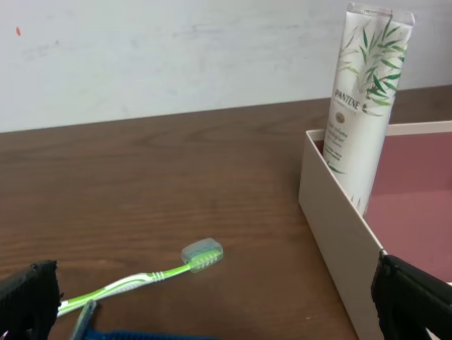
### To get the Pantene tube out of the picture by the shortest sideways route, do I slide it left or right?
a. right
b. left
a

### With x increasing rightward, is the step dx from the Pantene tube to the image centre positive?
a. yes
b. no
b

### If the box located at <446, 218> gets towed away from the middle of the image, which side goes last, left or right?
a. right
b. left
b

